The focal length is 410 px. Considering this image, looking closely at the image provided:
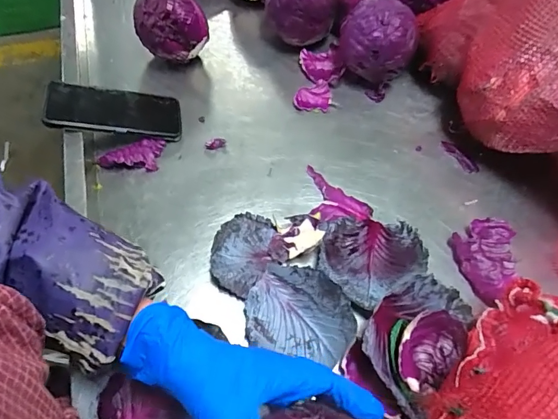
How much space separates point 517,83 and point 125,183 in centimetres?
50.0

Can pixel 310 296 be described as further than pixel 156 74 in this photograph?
No

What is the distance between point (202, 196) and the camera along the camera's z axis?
521 millimetres

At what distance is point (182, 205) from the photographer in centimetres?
51.2

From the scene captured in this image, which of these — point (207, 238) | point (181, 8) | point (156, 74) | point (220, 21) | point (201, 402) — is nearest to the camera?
point (201, 402)

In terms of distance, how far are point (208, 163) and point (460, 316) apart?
13.91 inches

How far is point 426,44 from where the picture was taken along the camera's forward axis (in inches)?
24.30

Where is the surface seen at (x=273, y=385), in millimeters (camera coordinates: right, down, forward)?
(-4, 123, 289)

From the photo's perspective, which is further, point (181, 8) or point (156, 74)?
point (156, 74)

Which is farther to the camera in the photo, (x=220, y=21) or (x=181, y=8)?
(x=220, y=21)

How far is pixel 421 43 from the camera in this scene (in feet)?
2.04

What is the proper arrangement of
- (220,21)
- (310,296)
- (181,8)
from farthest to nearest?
(220,21) > (181,8) > (310,296)

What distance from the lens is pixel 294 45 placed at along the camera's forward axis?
0.69 meters

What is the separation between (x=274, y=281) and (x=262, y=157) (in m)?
0.19

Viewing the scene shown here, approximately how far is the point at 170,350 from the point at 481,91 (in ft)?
1.57

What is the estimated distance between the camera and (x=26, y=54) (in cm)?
171.4

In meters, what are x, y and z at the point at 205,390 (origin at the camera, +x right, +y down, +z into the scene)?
(-0.049, 0.121, 0.276)

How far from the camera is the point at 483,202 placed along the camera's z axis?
54.7cm

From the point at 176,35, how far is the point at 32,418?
51.6cm

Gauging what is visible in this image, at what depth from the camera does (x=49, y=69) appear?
1.65m

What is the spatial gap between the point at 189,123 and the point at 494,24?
0.43 m

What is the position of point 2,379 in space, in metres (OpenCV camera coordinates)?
(-0.137, 0.084, 0.205)

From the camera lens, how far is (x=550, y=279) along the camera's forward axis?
0.48 meters
